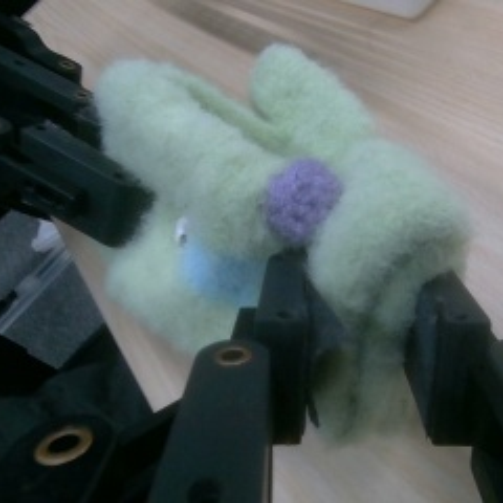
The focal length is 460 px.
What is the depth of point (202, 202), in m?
0.105
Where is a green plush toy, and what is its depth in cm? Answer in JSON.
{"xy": [275, 175], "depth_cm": 9.8}
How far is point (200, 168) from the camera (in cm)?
10.7
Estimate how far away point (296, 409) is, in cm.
7.5
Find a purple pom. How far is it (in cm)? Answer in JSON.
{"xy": [302, 187], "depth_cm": 9.4}
